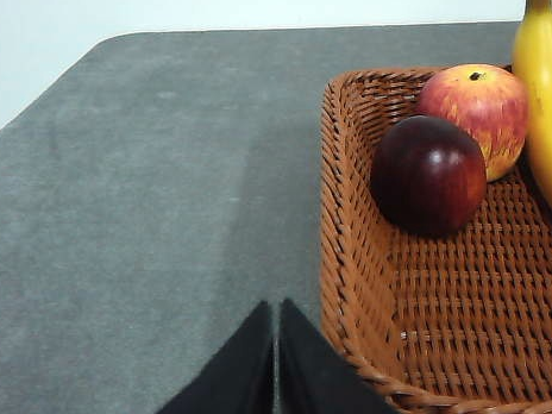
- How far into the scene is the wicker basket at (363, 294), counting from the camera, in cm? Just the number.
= 22.5
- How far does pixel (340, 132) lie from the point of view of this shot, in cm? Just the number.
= 31.4
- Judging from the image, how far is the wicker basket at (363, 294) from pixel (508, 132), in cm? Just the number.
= 16.3
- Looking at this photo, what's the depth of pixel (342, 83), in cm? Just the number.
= 37.3
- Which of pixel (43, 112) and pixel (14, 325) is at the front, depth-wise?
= pixel (14, 325)
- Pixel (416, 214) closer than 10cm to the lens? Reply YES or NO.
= NO
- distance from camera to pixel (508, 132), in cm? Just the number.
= 32.2
